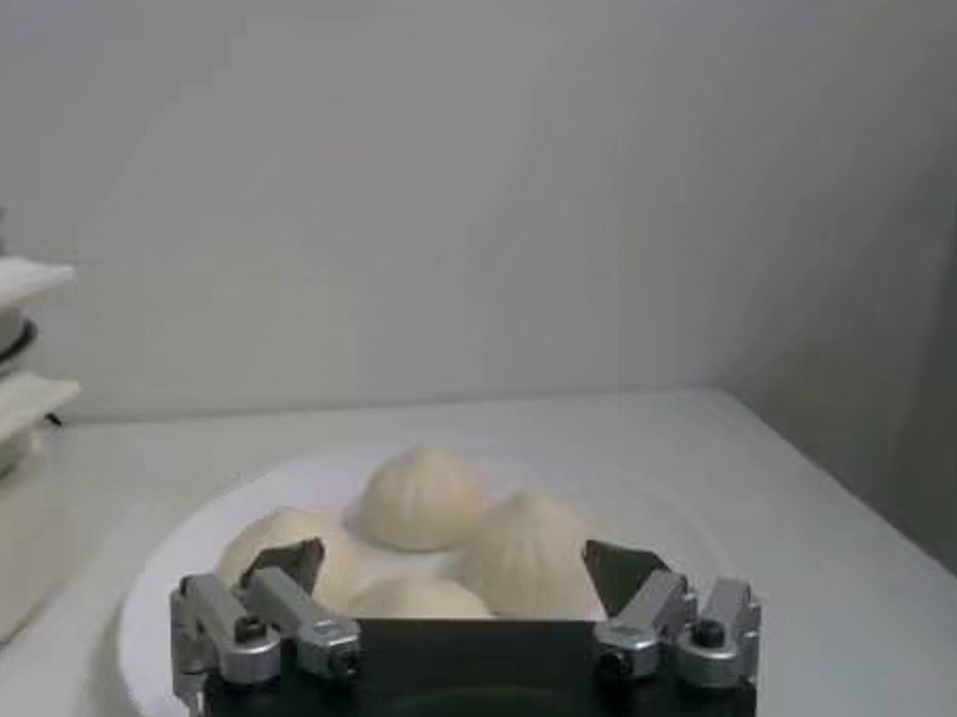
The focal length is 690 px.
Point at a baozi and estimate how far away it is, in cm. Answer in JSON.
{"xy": [420, 496], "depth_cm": 41.7}
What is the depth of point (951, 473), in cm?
62.2
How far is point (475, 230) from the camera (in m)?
0.558
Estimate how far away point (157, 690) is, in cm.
32.3
